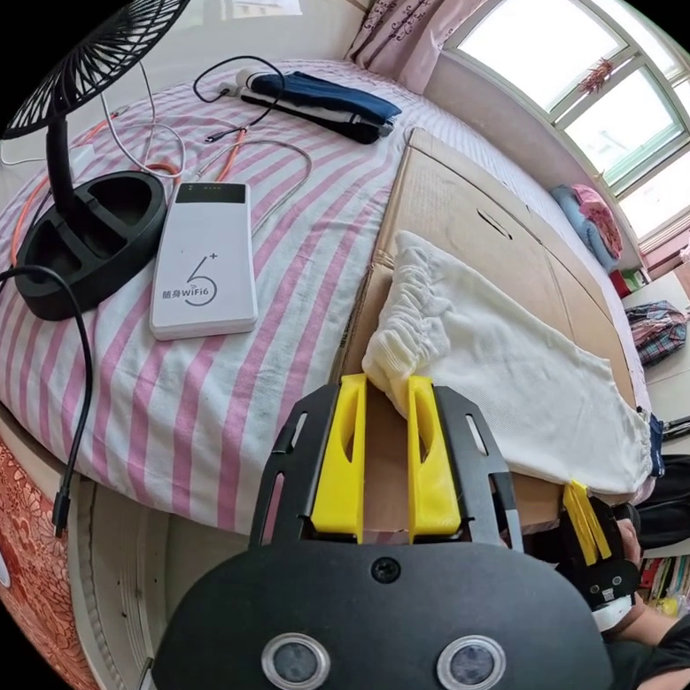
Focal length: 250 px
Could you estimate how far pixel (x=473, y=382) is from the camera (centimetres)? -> About 26.6 centimetres.
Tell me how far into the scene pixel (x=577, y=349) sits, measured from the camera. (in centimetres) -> The camera is 41.1 centimetres from pixel (x=577, y=349).
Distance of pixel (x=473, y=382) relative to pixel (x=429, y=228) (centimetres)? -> I get 28.3 centimetres.
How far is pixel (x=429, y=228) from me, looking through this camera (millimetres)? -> Approximately 401 millimetres.
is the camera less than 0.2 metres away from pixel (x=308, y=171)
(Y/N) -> N
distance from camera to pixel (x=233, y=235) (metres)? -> It's roughly 0.252 metres from the lens.
